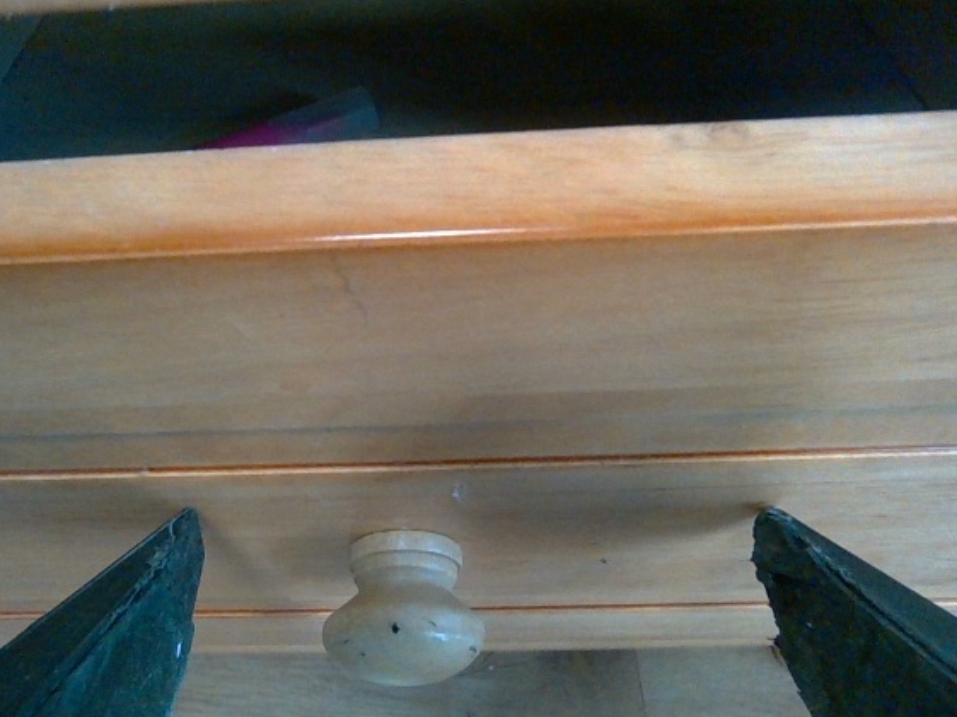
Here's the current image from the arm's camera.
Which direction and how far sideways to align the fingertips with the round knob? Roughly is fine.
0.01 meters to the left
What depth does the camera see the round knob at?
a) 0.05 meters
b) 0.09 meters
b) 0.09 meters
